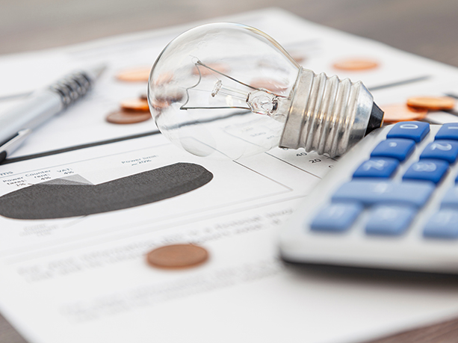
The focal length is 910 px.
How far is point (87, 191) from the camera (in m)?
0.285
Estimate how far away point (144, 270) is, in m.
0.240
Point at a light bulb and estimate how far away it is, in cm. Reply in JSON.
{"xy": [251, 97], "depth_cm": 29.7}
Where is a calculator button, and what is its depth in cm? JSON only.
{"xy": [385, 192], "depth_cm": 23.7}
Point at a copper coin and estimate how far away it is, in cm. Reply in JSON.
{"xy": [177, 256], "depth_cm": 24.3}
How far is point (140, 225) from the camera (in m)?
0.261
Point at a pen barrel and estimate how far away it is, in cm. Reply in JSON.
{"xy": [5, 127], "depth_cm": 32.8}
